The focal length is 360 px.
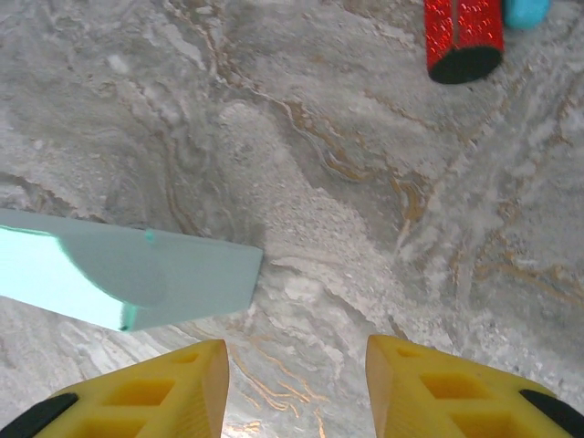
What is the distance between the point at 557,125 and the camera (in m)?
0.191

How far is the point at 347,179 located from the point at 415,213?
0.047 meters

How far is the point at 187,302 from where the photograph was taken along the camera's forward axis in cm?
17.1

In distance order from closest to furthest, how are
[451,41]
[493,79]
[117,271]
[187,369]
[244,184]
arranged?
[187,369]
[117,271]
[451,41]
[493,79]
[244,184]

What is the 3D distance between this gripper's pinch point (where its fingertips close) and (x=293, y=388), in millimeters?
138

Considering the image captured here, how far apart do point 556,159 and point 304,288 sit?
157 millimetres

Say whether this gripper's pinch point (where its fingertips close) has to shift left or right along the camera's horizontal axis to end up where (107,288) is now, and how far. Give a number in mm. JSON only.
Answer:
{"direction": "left", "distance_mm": 64}

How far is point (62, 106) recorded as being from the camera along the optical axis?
346 mm

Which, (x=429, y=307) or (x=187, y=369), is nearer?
(x=187, y=369)

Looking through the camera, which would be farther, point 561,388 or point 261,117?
point 261,117

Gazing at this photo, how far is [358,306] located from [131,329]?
0.123 metres

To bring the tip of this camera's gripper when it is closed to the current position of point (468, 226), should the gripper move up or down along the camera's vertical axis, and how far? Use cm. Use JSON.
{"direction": "up", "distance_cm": 3.1}

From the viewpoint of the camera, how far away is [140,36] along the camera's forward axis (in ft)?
1.068

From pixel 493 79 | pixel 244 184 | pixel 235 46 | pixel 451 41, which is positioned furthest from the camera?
pixel 235 46

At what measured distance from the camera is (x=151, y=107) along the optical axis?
0.991ft

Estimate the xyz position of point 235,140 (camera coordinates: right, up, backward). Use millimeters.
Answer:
(-43, 58, -264)

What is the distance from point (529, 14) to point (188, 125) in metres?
0.233

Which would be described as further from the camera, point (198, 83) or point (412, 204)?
point (198, 83)

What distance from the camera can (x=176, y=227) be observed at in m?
0.268

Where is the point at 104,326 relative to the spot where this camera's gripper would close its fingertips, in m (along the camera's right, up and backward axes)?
(-0.079, -0.009, -0.052)

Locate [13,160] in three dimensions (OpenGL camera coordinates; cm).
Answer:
(-28.3, 6.0, -35.7)

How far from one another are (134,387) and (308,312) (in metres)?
0.156

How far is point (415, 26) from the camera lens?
23.1 cm

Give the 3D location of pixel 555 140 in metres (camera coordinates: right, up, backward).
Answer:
(0.141, 0.043, -0.190)

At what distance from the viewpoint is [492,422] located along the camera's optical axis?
5.9cm

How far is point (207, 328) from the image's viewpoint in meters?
0.243

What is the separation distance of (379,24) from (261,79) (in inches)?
3.58
